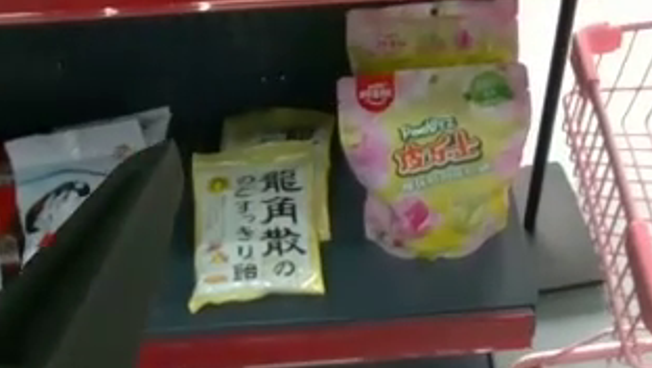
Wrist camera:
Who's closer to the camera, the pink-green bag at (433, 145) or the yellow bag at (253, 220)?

The pink-green bag

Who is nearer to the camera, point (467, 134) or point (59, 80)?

Point (467, 134)

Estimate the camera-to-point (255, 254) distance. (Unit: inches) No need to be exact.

28 in

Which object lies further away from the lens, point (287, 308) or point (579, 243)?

Point (579, 243)

